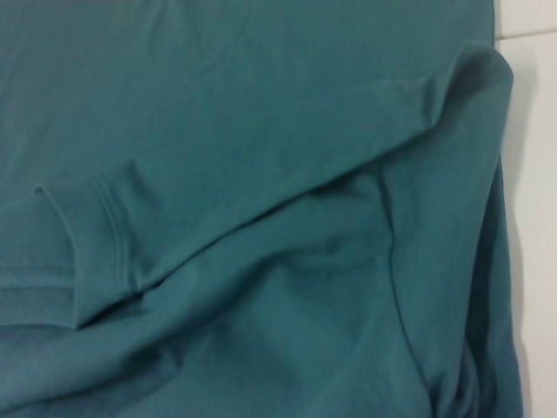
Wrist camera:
Q: From where the camera sits, does point column 435, row 334 lie nearer than point column 197, row 49?
A: yes
Q: From this vantage point, how far off is point column 365, row 27? Tell me briefly.
A: Approximately 0.317 m.
Q: Tell me which of point column 372, row 133 and point column 486, row 386 is more distant from the lens. Tell me briefly.
A: Point column 372, row 133 is deeper.
